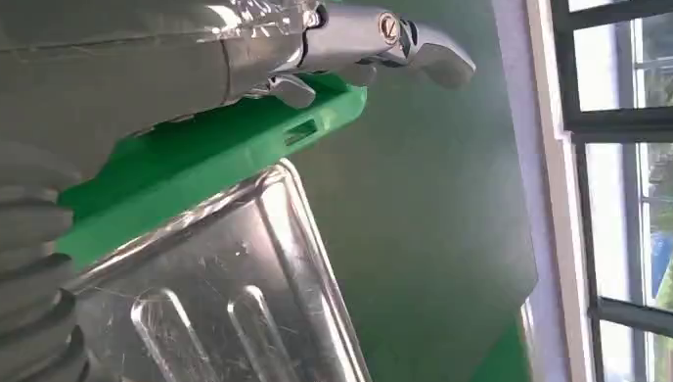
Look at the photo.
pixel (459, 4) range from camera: 490 mm
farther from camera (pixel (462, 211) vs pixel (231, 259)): Pixel (462, 211)
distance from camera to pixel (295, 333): 265 mm
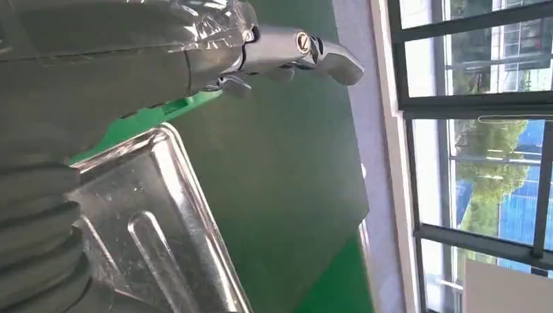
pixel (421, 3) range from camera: 2187 mm
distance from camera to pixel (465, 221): 2731 mm
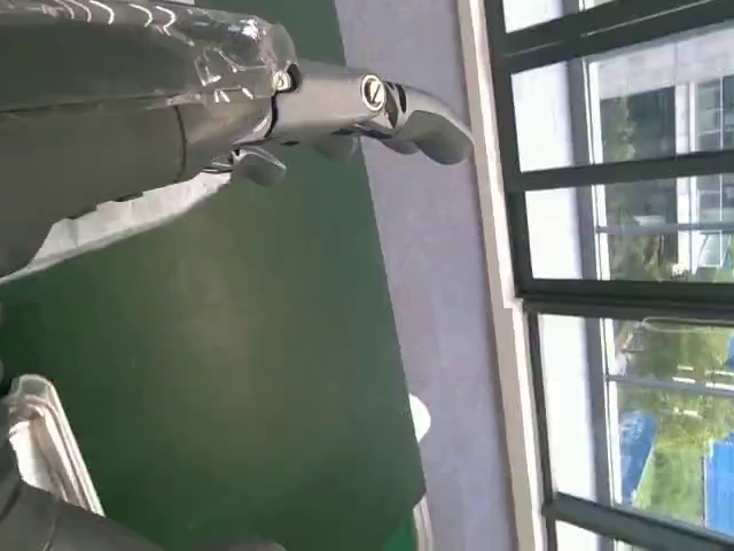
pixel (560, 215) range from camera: 2509 mm
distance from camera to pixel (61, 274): 334 mm
